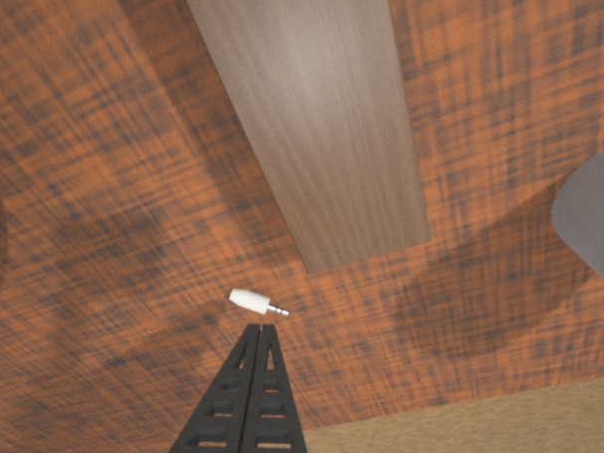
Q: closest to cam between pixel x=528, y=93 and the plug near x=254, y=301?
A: pixel x=528, y=93
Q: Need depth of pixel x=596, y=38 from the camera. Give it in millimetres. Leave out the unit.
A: 109
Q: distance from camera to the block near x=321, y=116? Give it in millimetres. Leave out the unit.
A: 86
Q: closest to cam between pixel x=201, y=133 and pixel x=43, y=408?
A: pixel x=201, y=133
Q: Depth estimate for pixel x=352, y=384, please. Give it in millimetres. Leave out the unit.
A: 215
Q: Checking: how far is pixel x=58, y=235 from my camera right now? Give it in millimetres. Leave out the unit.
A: 157
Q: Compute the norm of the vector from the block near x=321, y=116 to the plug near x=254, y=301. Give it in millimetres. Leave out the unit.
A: 114
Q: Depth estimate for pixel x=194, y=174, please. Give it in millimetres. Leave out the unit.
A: 138
